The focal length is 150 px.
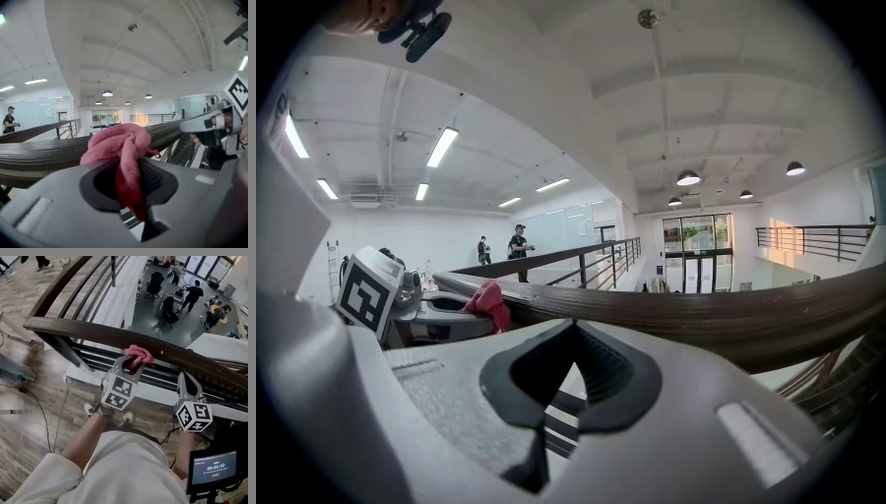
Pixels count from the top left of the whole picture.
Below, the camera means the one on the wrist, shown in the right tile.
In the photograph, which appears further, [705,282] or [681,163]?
[705,282]

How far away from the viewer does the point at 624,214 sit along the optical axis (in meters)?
4.629

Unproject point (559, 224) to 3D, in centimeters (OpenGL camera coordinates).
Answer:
(-63.5, 83.5, -547.9)

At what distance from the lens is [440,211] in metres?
4.290

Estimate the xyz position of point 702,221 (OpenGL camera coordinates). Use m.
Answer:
(5.928, 1.240, -5.745)

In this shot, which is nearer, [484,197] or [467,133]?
[467,133]

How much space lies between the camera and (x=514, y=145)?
317.5 cm

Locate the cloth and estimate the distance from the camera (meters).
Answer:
(487, 300), 0.176 meters

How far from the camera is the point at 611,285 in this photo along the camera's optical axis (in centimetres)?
259.6

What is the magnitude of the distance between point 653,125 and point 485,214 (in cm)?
665.7

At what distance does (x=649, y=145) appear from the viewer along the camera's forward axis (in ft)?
11.185

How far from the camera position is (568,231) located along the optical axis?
5.319 m

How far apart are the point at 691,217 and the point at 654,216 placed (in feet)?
6.160

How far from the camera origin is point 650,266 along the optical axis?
266.90 inches

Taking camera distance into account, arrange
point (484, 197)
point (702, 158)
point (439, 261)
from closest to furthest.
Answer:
point (702, 158), point (439, 261), point (484, 197)

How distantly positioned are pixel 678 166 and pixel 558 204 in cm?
463.7

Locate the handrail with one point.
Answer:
(700, 316)

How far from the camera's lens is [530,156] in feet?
12.524

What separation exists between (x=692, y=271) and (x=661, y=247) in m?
2.008
